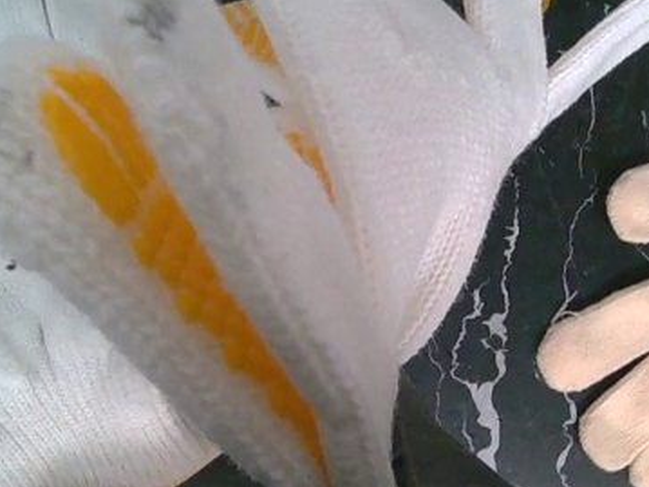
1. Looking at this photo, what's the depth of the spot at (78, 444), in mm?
237 millimetres
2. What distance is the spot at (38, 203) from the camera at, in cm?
6.6 centimetres
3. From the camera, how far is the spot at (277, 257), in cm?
7.9 centimetres
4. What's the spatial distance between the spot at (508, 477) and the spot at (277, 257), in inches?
9.8 inches
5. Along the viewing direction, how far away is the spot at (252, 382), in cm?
7.8 centimetres
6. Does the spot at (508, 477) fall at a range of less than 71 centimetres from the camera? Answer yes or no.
yes
